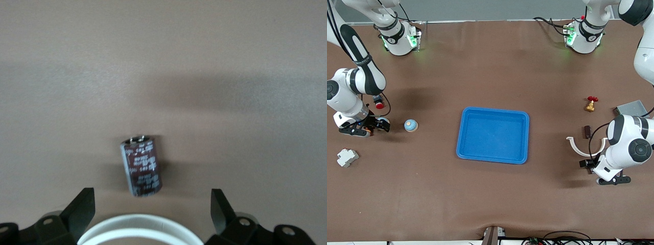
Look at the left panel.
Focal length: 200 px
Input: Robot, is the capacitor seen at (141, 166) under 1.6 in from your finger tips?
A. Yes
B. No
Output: A. Yes
